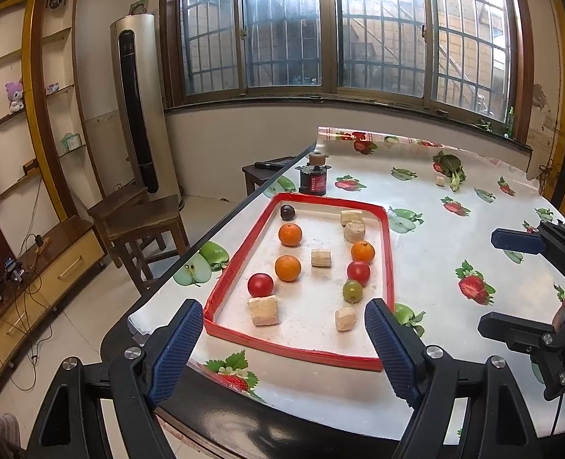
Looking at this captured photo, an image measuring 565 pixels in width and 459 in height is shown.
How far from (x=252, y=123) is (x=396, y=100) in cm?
99.3

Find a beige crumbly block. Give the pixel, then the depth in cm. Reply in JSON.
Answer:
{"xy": [264, 311], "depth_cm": 25.2}

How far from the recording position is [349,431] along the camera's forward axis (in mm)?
140

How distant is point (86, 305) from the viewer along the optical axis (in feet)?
3.772

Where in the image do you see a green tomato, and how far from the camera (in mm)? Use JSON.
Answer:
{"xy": [353, 290], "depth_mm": 279}

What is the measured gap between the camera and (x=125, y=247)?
3.306 feet

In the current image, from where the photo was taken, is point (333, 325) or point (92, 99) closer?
point (333, 325)

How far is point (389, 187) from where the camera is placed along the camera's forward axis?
552 mm

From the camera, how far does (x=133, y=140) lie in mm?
1530

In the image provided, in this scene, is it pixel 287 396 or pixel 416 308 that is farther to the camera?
pixel 416 308

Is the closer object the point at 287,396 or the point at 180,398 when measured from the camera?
the point at 180,398

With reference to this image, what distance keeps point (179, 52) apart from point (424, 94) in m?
1.928

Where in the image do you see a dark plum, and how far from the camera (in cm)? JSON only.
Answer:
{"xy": [287, 212], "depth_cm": 43.2}

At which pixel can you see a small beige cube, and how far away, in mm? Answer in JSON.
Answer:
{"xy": [440, 180], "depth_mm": 561}

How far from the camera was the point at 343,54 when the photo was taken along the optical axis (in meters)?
1.282

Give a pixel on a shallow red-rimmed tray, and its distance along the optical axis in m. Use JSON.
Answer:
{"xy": [240, 253], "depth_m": 0.334}

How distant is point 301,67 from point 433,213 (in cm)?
151.5

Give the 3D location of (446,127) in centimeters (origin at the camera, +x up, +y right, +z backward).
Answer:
(61.2, 96.6, -112.8)

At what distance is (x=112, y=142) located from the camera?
1645mm

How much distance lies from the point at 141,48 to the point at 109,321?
6.022 feet

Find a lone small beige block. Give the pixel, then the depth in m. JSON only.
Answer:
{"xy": [321, 258], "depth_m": 0.330}

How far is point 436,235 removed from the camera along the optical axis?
1.287ft

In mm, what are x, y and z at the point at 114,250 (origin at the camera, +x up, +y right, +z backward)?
(-137, -1147, -1392)
